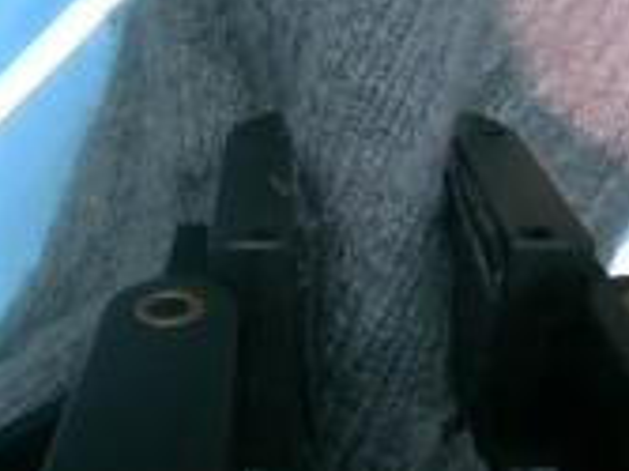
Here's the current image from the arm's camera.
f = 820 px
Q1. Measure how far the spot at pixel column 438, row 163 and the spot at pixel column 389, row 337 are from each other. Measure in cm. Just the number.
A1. 2.2

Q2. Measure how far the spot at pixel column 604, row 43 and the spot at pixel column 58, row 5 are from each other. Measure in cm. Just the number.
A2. 13.1

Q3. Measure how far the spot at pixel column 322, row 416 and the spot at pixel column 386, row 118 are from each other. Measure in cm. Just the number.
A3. 3.6

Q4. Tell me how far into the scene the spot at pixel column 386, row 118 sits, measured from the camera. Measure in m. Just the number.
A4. 0.098

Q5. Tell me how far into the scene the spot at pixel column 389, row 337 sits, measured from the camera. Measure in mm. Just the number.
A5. 97

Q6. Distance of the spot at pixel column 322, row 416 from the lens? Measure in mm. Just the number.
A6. 97

